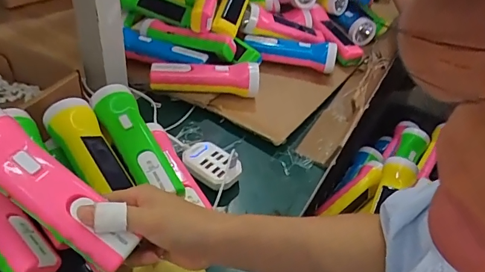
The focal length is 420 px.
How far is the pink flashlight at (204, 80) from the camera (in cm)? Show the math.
Endpoints: (150, 80), (259, 80)
Real size ≈ 16.5 cm
Size in pixels = 259 − 150 = 109 px
Distance = focal length × real size / size in pixels = 420 × 16.5 / 109 = 63.6 cm
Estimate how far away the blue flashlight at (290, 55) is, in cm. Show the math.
Endpoints: (245, 42), (337, 51)
Real size ≈ 16.0 cm
Size in pixels = √((337 − 245)² + (51 − 42)²) = 92 px
Distance = focal length × real size / size in pixels = 420 × 16.0 / 92 = 73.0 cm
